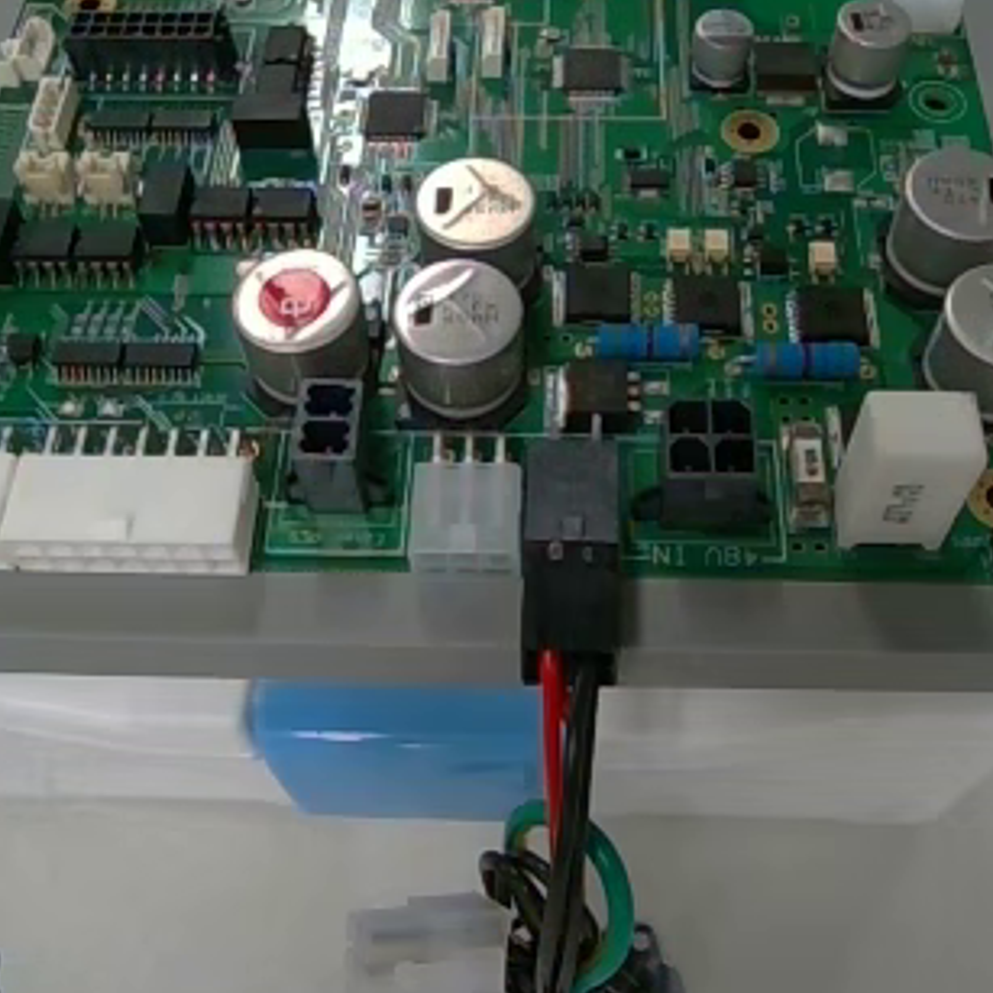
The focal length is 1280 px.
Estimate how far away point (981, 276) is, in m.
0.177
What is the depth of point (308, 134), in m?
0.209
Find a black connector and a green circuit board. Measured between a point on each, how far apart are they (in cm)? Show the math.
Black connector: at (574, 522), depth ~ 16.0 cm
Green circuit board: at (768, 198), depth ~ 20.6 cm
Gap in the image plane ~ 5.8 cm
Depth gap = 20.6 - 16.0 = 4.6 cm
Straight-line distance = sqrt(gap in the image plane**2 + depth gap**2) = sqrt(5.8**2 + 4.6**2) = 7.4 cm
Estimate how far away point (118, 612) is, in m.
0.167
